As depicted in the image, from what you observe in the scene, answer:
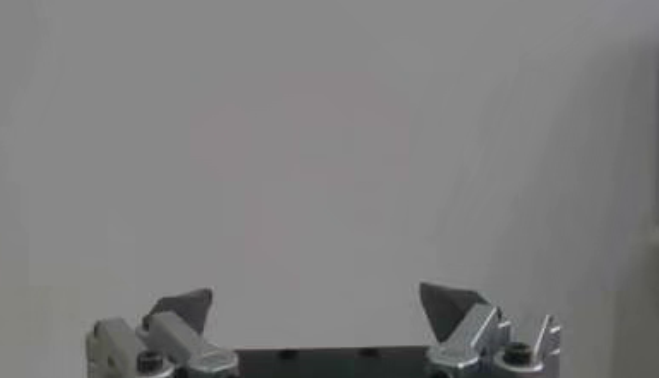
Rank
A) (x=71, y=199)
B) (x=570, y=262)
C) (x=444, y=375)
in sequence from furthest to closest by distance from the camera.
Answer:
(x=570, y=262)
(x=71, y=199)
(x=444, y=375)

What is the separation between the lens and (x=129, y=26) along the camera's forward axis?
490mm

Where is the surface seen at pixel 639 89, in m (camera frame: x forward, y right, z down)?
(0.565, 0.305, -0.098)

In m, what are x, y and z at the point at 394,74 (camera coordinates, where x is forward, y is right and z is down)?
(0.527, 0.060, -0.107)

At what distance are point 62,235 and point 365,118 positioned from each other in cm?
28.9

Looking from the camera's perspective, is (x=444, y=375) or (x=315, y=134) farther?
(x=315, y=134)

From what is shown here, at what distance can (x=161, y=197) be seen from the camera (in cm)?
49.4

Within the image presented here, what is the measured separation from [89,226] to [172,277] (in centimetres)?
8.5

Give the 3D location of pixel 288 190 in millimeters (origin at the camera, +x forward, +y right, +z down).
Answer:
(511, -38, 1)

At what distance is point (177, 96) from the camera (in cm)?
49.7

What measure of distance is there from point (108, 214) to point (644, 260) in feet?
1.659

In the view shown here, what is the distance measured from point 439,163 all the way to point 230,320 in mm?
239

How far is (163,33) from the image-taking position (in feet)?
1.624

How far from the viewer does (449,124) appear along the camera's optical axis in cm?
53.4

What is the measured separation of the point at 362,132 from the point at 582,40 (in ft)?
0.786

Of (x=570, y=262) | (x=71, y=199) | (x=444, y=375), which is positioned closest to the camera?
(x=444, y=375)

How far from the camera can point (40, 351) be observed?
0.477 metres

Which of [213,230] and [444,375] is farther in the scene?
[213,230]

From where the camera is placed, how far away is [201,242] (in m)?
0.499

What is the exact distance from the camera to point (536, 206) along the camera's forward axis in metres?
0.545

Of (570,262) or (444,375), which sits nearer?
(444,375)

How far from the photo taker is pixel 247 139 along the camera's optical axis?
506 millimetres

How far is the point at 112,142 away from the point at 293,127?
161 mm
